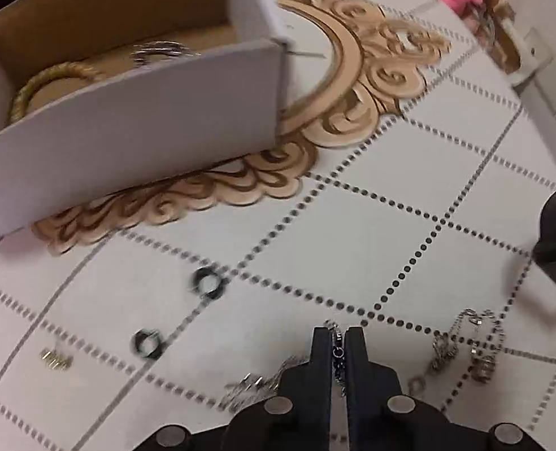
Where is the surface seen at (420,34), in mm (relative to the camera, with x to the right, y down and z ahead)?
(101, -148, 218)

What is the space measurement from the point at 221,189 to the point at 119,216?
0.05m

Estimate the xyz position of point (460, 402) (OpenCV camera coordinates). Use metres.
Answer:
(0.083, 0.084, 0.131)

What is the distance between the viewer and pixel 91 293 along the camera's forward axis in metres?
0.14

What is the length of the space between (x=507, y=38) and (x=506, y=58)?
0.152ft

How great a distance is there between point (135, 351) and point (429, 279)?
140 millimetres

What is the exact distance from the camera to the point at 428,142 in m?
0.18

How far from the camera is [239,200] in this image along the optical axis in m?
0.16

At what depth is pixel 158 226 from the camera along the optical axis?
158 mm

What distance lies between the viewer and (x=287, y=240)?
15.7 cm

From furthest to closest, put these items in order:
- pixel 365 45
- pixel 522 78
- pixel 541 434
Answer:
pixel 522 78 > pixel 365 45 > pixel 541 434

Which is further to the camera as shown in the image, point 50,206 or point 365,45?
point 365,45

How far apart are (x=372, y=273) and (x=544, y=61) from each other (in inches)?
26.71

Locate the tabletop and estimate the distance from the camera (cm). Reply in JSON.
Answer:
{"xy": [446, 179], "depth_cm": 17.3}

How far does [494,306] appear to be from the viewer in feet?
0.49

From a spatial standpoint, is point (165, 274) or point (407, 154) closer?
point (165, 274)

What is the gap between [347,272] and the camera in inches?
6.01

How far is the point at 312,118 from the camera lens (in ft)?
0.60
